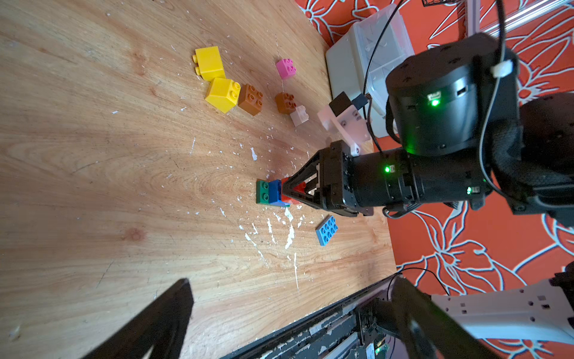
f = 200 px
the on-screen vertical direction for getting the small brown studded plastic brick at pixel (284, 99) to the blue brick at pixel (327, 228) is down
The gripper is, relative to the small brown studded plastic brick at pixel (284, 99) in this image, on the right.
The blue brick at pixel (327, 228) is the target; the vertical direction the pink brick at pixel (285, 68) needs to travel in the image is down.
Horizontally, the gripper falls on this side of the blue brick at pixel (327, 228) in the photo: left
